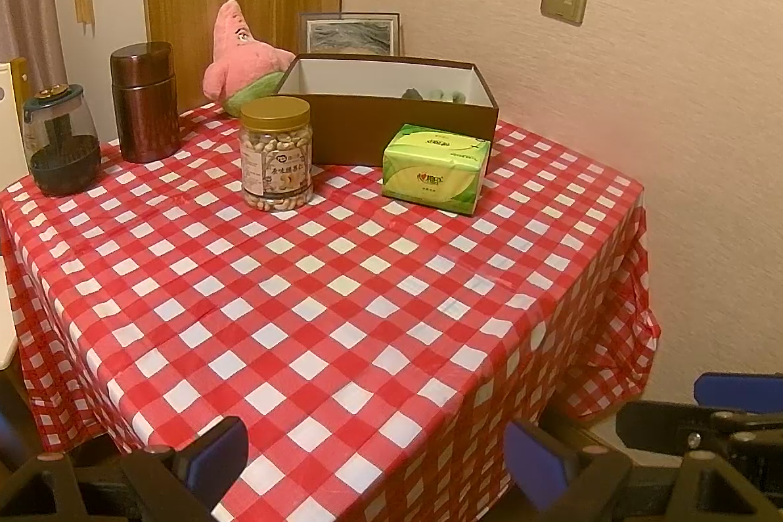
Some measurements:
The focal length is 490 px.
<question>If the dark brown canister were pushed a little toward the right edge of the frame, would it get farther from the centre?</question>
<answer>no</answer>
<question>If the arm picks up the green tissue pack and sets it down on the star-shaped doll, is its sideways motion in the image rightward?</question>
<answer>no</answer>
<question>Told to pick the object farther left in the photo, which should the robot choose: the dark brown canister or the green tissue pack?</question>
<answer>the dark brown canister</answer>
<question>Measuring x from the photo's centre, increasing to the left, is the star-shaped doll's horizontal error negative or positive?</question>
<answer>positive</answer>
